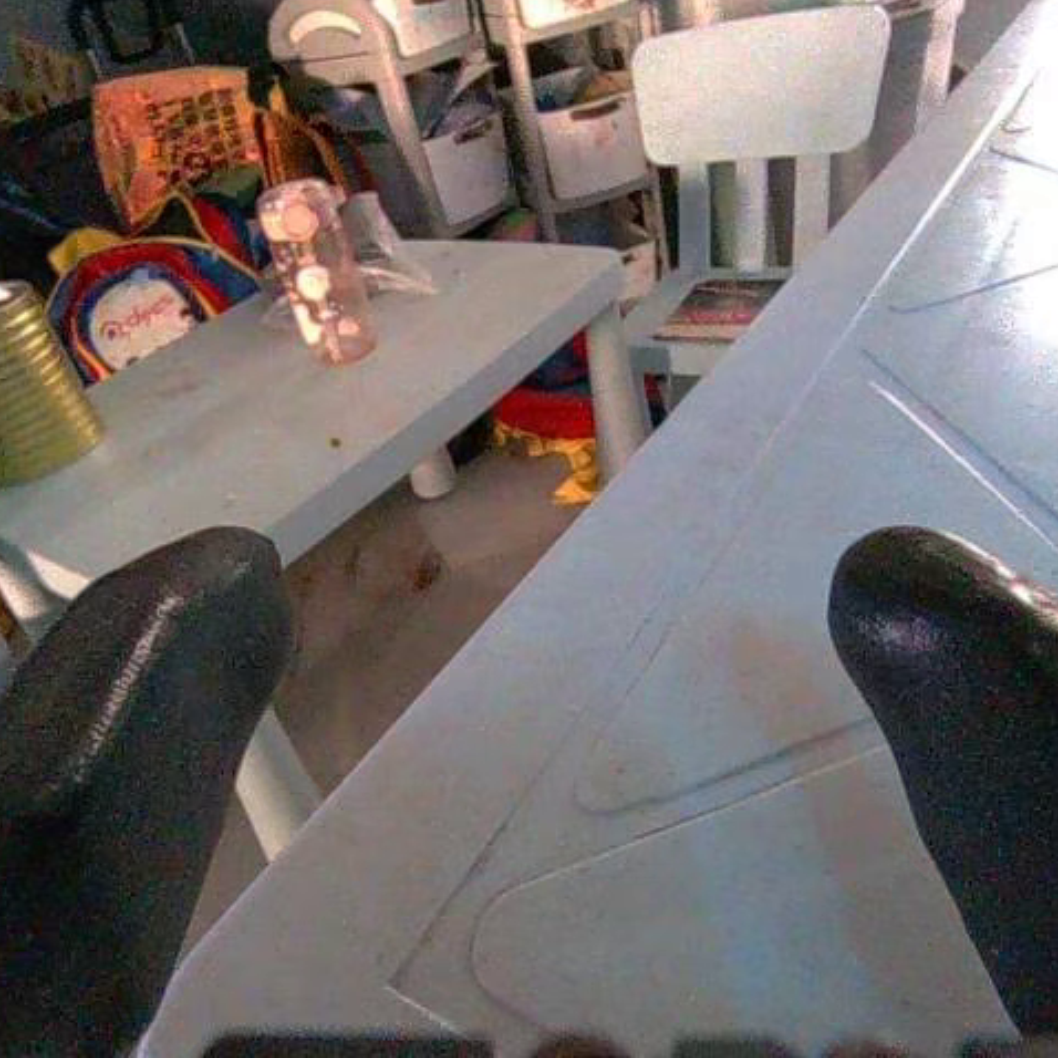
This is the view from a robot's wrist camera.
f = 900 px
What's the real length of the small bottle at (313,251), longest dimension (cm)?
roughly 18.5 centimetres
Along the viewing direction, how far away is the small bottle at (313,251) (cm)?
roughly 91.4 centimetres
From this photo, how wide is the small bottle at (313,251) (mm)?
roughly 78 millimetres
